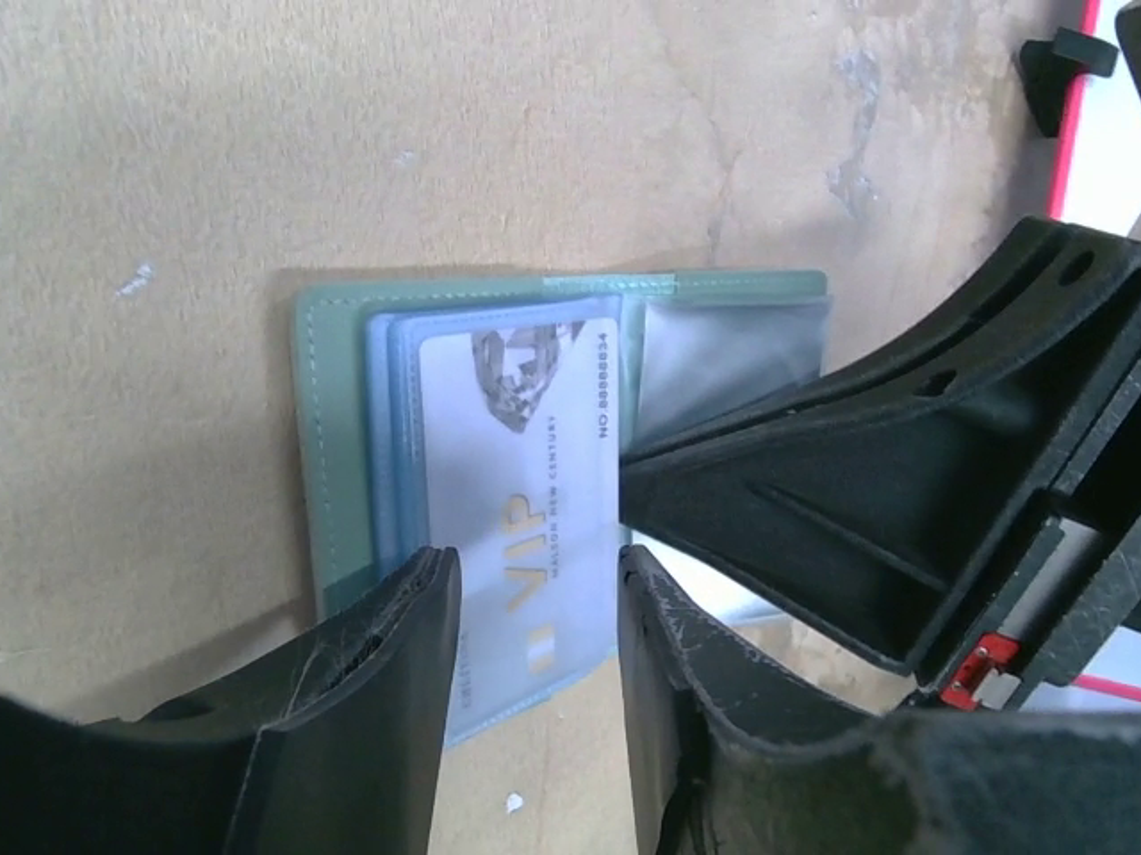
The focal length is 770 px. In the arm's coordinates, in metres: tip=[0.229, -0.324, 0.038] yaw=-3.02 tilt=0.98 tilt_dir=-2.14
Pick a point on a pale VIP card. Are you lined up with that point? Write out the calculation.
Pale VIP card: at (519, 383)
Going straight down, the gripper lands at: (480, 545)
Offset right in the picture ≈ 0.009 m
Offset up in the picture ≈ 0.033 m
Picture right, in the arm's axes = (cos(yaw), sin(yaw)) = (cos(-3.02), sin(-3.02)) = (-0.993, -0.121)
Picture up, in the arm's axes = (-sin(yaw), cos(yaw)) = (0.121, -0.993)
Move = offset right × picture right + offset up × picture up = 0.009 × (-0.993, -0.121) + 0.033 × (0.121, -0.993) = (-0.005, -0.034) m
Goal = tip + move = (0.229, -0.324) + (-0.005, -0.034) = (0.224, -0.358) m
Length of the move = √((-0.005)² + (-0.034)²) = 0.034 m
Lined up (within 0.02 m)? 0.034 ≥ 0.02, so no
